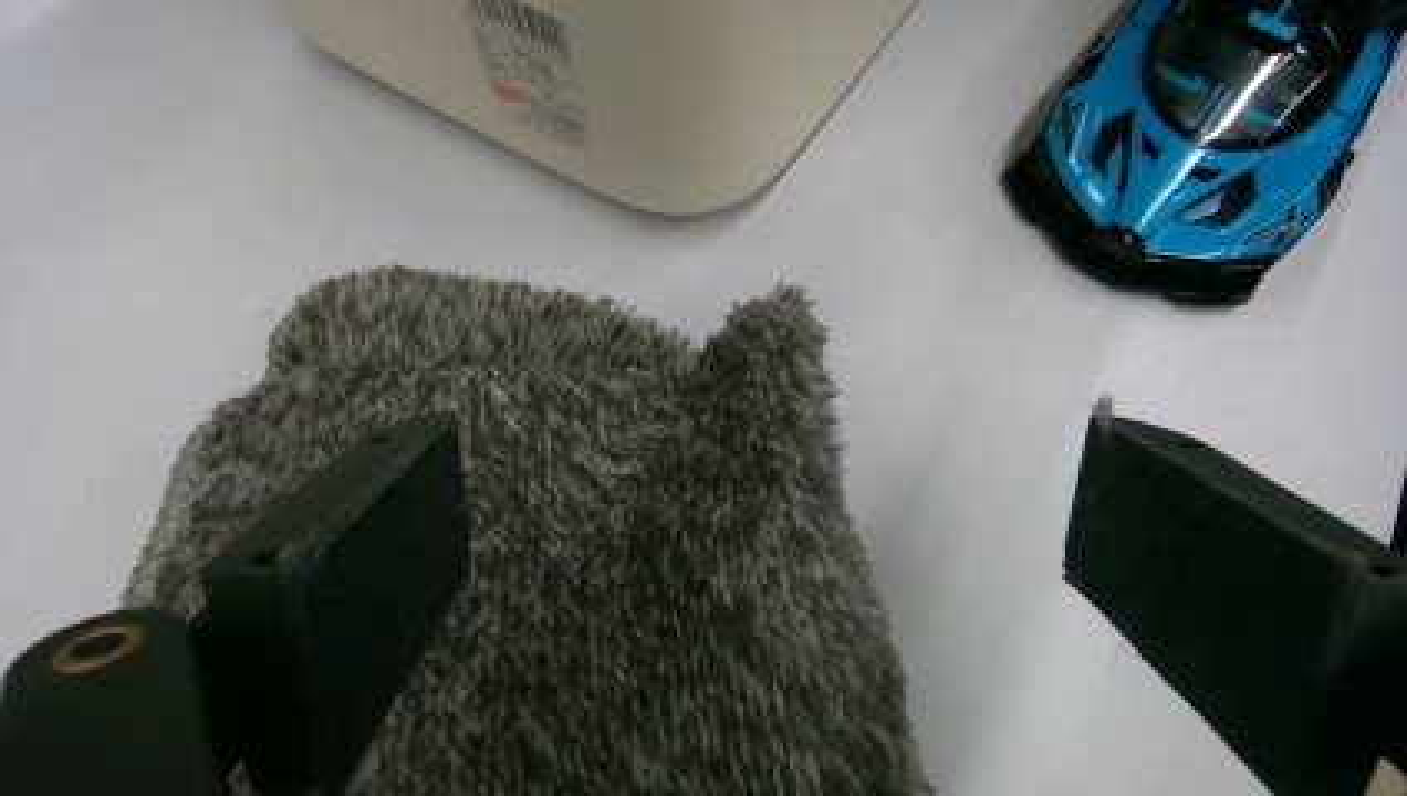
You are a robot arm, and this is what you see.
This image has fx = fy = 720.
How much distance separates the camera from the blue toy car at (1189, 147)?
17.5 centimeters

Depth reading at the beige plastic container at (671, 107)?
14.8 centimeters

